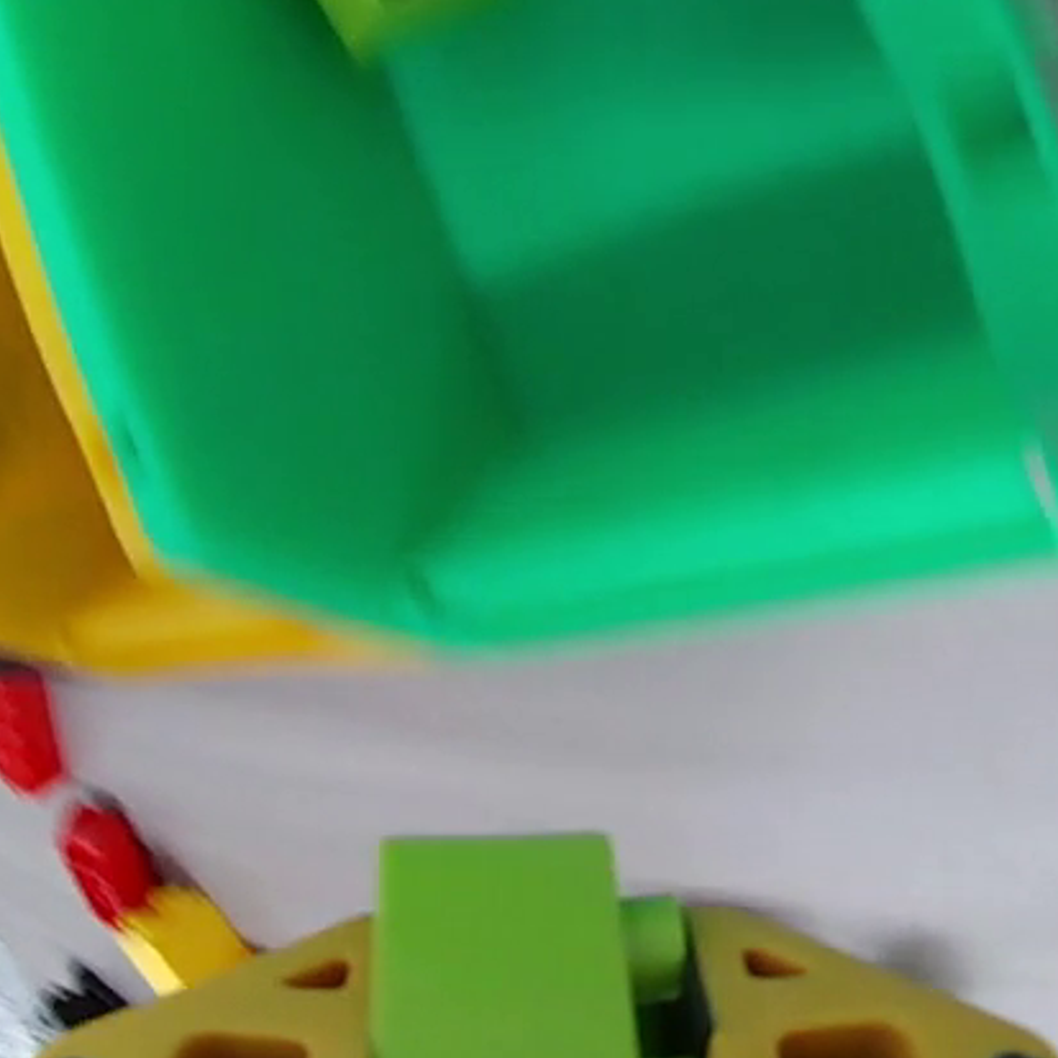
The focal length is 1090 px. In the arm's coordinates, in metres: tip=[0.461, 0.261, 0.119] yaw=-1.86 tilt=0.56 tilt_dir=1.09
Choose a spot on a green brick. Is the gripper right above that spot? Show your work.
Green brick: at (495, 997)
Where the gripper would land: (898, 528)
Offset right in the image ~ 0.004 m
Offset up in the image ~ 0.016 m (as if seen from straight overhead; perspective puts the point's pixel below the landing spot)
Image right, in the arm's axes = (cos(yaw), sin(yaw)) = (cos(-1.86), sin(-1.86)) = (-0.285, -0.958)
Image up, in the arm's axes = (-sin(yaw), cos(yaw)) = (0.958, -0.285)
Move = offset right * image right + offset up * image up = 0.004 * (-0.285, -0.958) + 0.016 * (0.958, -0.285) = (0.014, -0.008) m
Target = tip + move = (0.461, 0.261) + (0.014, -0.008) = (0.475, 0.253) m
Length of the move = sqrt(0.014**2 + (-0.008)**2) = 0.016 m
Lined up (within 0.02 m)? 0.016 < 0.02, so yes
